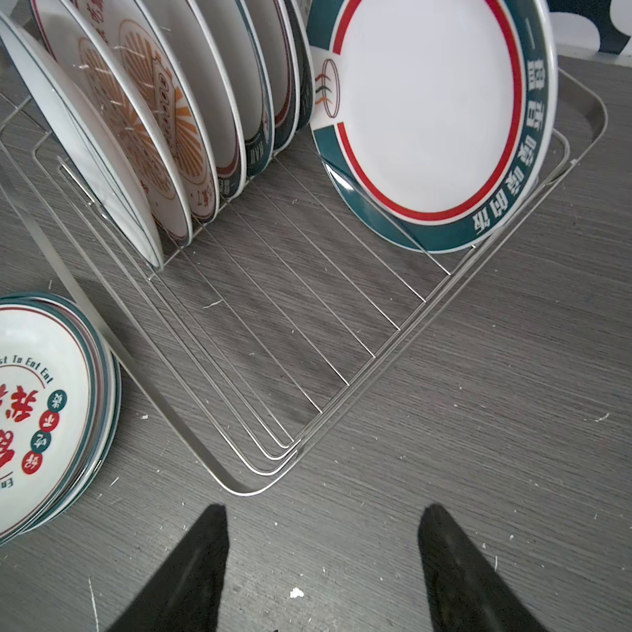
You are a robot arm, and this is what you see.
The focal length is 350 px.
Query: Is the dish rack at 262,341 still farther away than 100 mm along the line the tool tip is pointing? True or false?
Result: true
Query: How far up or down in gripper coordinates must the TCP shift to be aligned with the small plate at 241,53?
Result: The gripper's vertical error to the small plate at 241,53, expressed in its own frame, is 128 mm up.
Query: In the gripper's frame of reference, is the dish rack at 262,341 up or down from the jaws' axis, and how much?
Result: The up/down offset of the dish rack at 262,341 from the tool axis, in the gripper frame, is 78 mm down.
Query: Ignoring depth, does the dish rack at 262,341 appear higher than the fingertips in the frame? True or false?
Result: True.
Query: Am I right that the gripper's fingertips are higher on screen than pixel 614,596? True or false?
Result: True.
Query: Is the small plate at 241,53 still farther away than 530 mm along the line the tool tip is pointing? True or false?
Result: false
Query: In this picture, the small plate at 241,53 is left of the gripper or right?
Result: Aligning the TCP with the small plate at 241,53 requires a shift to the left.
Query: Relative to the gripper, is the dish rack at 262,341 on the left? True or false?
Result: true
